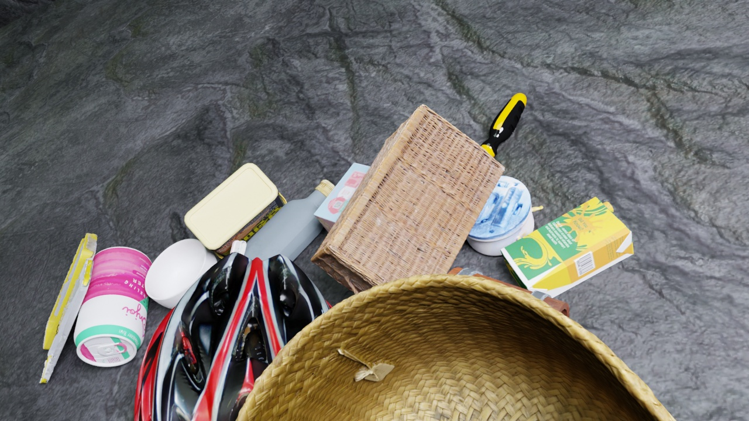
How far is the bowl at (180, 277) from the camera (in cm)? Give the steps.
Edge pixels: (201, 243), (149, 297)
Actual span ≈ 10.9 cm
Apparent span = √((201 - 149)² + (297 - 243)²) = 75 px
Focal length ≈ 540 px
Distance = focal length · actual span / apparent span = 540 · 10.9 / 75 = 78.5 cm
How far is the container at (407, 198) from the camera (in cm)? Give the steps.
Edge pixels: (459, 130), (355, 293)
Actual span ≈ 20.7 cm
Apparent span = √((459 - 355)² + (293 - 130)²) = 193 px
Distance = focal length · actual span / apparent span = 540 · 20.7 / 193 = 57.9 cm
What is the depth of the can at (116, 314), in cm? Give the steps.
Edge pixels: (126, 246), (102, 367)
Actual span ≈ 17.9 cm
Apparent span = √((126 - 102)² + (367 - 246)²) = 123 px
Distance = focal length · actual span / apparent span = 540 · 17.9 / 123 = 78.6 cm
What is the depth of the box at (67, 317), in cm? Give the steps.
Edge pixels: (97, 237), (42, 373)
Actual span ≈ 21.6 cm
Apparent span = √((97 - 42)² + (373 - 237)²) = 147 px
Distance = focal length · actual span / apparent span = 540 · 21.6 / 147 = 79.3 cm
